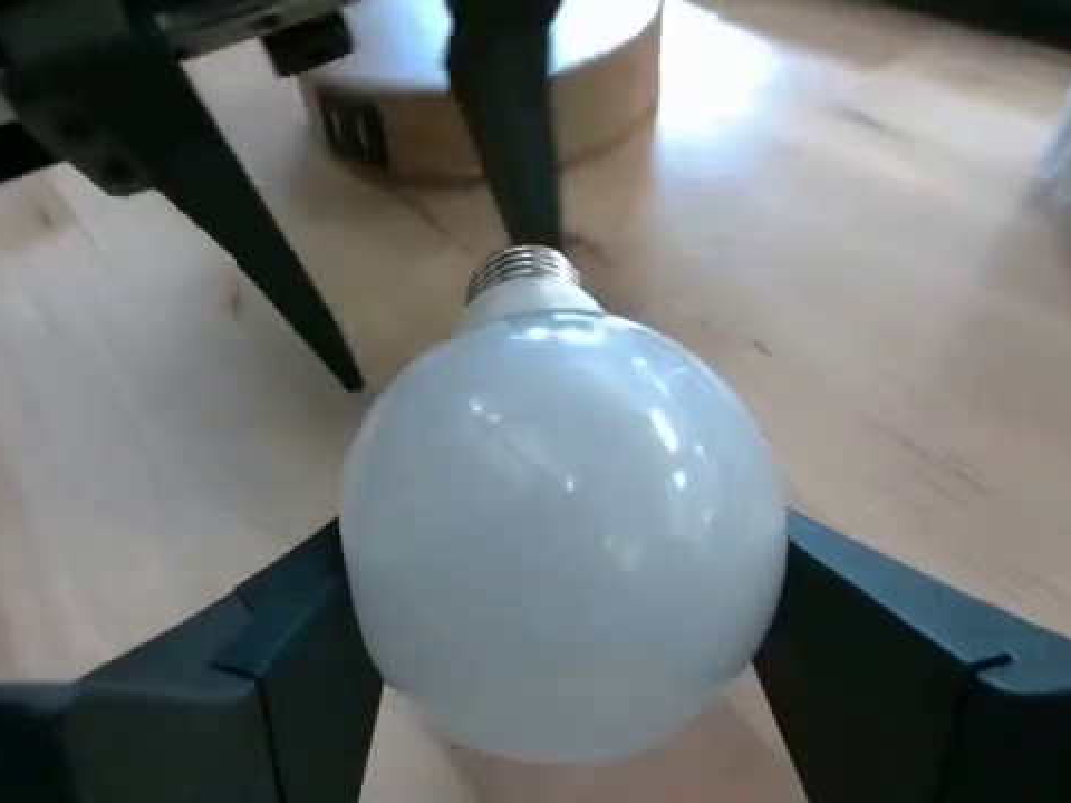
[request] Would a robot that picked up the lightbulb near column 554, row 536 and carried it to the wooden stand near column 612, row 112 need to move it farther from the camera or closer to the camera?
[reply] farther
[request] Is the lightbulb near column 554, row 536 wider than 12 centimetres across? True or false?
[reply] False
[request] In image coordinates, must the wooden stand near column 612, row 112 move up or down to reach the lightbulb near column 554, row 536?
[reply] down
